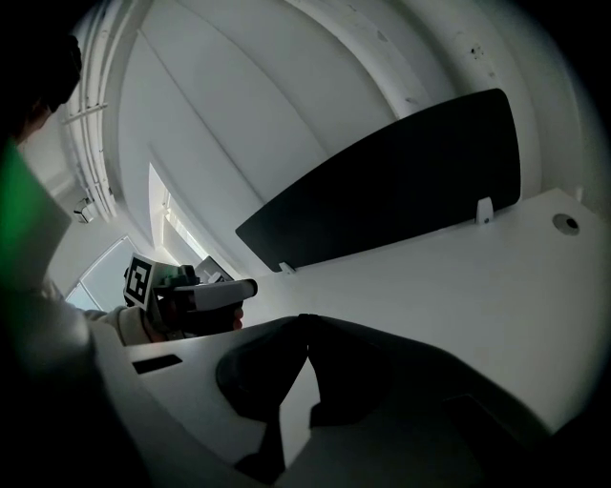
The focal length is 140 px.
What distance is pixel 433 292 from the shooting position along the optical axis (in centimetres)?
20.2

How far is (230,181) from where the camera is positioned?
0.52 meters

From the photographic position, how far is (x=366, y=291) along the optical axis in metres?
0.30

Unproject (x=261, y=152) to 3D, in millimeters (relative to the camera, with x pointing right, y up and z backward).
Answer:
(-157, 306, -421)

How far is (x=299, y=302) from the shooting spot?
0.41 m

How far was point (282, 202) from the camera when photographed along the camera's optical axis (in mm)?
361

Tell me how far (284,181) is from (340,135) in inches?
8.88

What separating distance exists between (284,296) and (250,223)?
27.3 cm

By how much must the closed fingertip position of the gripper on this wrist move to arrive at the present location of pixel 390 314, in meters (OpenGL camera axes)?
(0.160, -0.076, -0.124)

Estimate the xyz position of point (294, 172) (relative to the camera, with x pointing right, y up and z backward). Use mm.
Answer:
(-44, 232, -432)

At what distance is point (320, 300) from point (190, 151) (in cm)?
82.1

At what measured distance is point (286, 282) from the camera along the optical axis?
53.0cm

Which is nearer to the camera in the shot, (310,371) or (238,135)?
(310,371)

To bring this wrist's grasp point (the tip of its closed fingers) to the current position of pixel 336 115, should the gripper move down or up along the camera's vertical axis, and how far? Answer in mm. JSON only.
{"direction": "up", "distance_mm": 391}

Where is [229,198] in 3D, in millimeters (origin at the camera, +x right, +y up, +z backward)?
(-349, 204, -580)

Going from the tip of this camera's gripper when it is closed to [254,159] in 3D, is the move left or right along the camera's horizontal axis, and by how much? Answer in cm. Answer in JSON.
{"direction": "left", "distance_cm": 18.0}

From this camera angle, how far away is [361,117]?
0.28 m

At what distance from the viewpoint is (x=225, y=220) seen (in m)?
0.67

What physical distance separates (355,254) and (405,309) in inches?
8.39

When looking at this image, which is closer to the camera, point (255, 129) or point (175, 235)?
point (255, 129)

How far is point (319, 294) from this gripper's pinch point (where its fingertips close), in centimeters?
29.3

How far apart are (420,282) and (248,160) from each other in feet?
1.99

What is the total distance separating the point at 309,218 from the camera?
1.200ft

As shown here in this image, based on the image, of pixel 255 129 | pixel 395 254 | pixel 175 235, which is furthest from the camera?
pixel 175 235

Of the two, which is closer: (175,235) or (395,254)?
(395,254)

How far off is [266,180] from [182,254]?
2.00 metres

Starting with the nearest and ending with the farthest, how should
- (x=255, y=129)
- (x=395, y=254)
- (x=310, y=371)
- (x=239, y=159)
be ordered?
(x=310, y=371)
(x=395, y=254)
(x=255, y=129)
(x=239, y=159)
